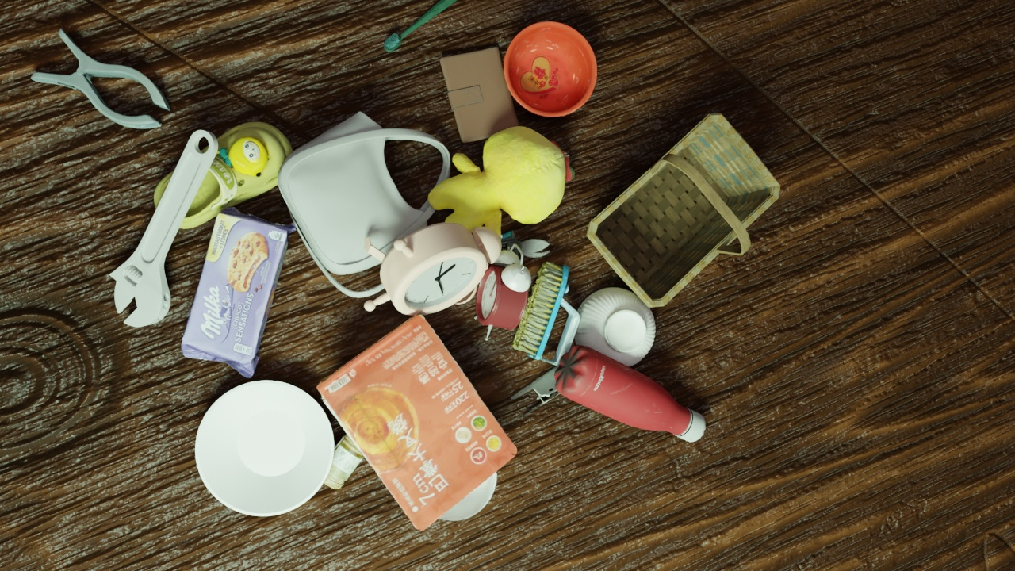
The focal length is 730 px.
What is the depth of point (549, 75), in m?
0.986
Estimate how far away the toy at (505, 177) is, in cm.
97.8
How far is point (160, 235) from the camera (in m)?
0.900
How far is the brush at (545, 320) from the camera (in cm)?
100.6
